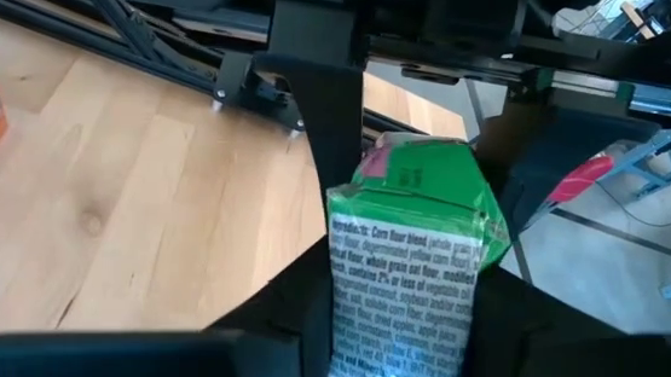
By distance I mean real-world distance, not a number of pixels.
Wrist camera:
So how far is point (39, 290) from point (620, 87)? around 400 mm
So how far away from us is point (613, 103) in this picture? around 104 mm
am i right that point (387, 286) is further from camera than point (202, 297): no
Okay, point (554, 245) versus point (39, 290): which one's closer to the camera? point (39, 290)
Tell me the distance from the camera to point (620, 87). around 110 mm
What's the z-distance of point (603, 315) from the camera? around 2074 mm
